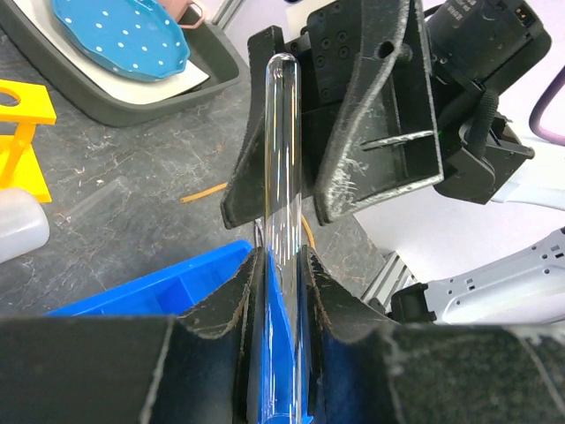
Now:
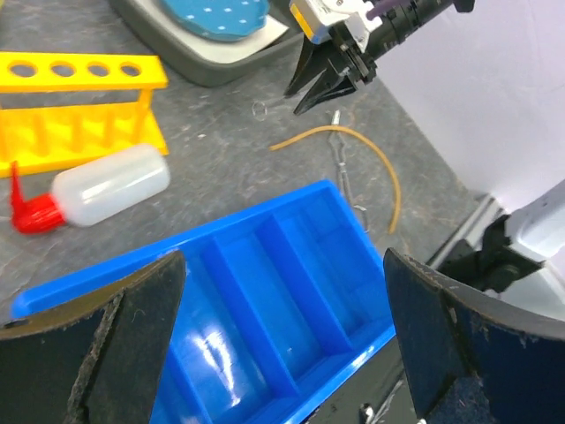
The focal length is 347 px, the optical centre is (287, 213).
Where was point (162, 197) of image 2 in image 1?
[37, 255]
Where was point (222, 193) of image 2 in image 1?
[119, 251]
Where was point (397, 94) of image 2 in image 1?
hidden
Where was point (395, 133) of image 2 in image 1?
hidden
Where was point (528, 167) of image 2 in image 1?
[427, 229]
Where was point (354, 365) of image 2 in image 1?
out of view
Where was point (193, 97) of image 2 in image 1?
[93, 136]
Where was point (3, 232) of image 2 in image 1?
out of view
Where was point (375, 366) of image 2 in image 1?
out of view
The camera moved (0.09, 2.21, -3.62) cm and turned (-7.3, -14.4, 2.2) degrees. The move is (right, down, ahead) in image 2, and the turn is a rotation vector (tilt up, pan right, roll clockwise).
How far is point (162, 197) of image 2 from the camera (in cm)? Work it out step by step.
Same point in image 1: (37, 255)
Lens distortion: small
With the camera's turn undone = (37, 255) rotated by (7.3, 14.4, -2.2) degrees = (153, 215)
Shift in y = 215 - 197 = 18 px
Pixels from centre = 215 - 213 = 2 px
Depth = (focal length · move down - pixels from centre · move ahead) / shift = (347 · 2.21 - 2 · (-3.62)) / 18 = (766.87 - (-7.24)) / 18 = 774.11 / 18 = 43.0 cm
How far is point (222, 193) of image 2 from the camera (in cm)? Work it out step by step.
Same point in image 1: (119, 251)
Lens distortion: small
With the camera's turn undone = (119, 251) rotated by (7.3, 14.4, -2.2) degrees = (218, 209)
Shift in y = 209 - 193 = 16 px
Pixels from centre = 209 - 213 = -4 px
Depth = (focal length · move down - pixels from centre · move ahead) / shift = (347 · 2.21 - (-4) · (-3.62)) / 16 = (766.87 - 14.48) / 16 = 752.39 / 16 = 47.0 cm
